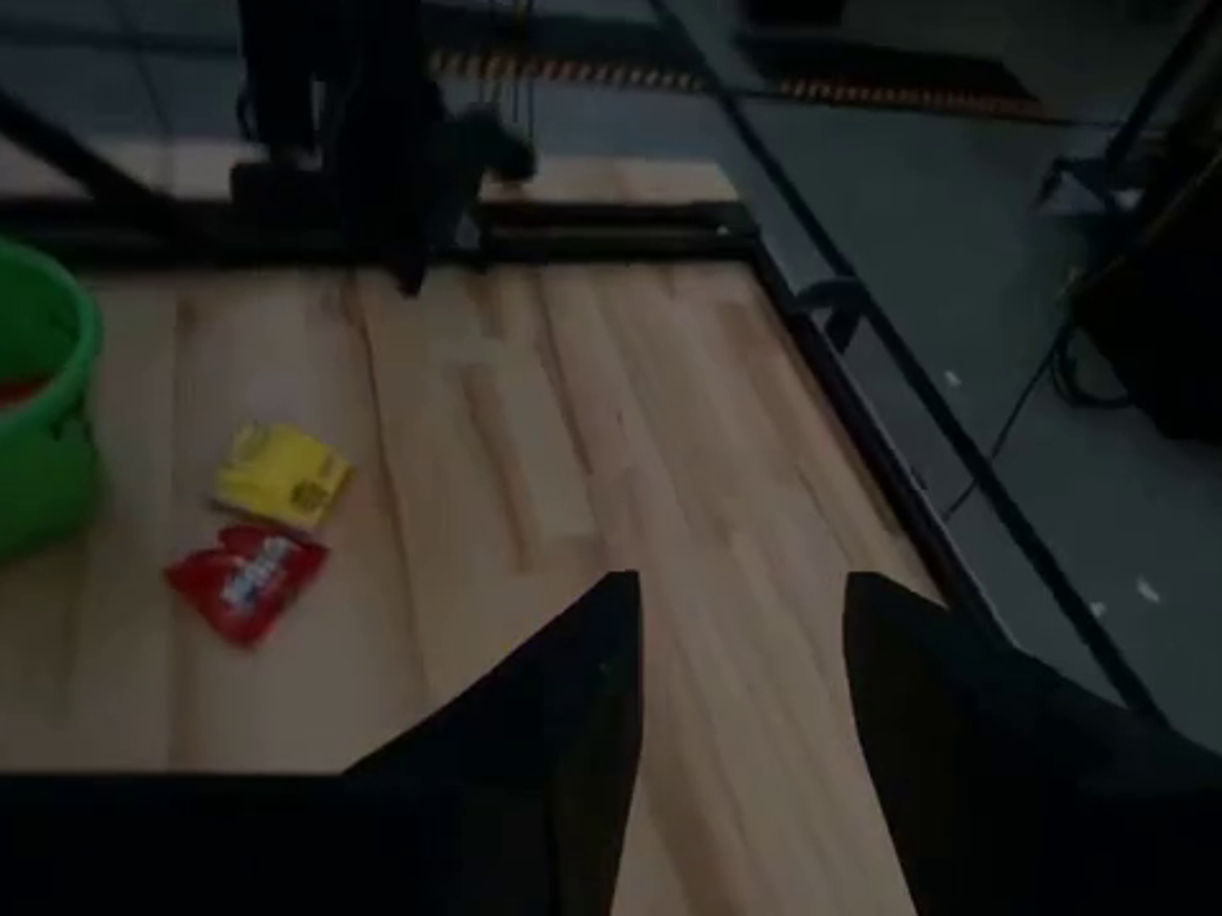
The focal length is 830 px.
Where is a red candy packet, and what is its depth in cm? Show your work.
Position in the image: (238, 577)
Edge pixels: (220, 538), (287, 605)
Apparent span = √((287 - 220)² + (605 - 538)²) = 95 px
Actual span ≈ 5.8 cm
Depth = focal length · actual span / apparent span = 830 · 5.8 / 95 = 50.7 cm
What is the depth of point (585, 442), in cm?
65.6
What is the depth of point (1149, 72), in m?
4.358
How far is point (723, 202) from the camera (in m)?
0.900
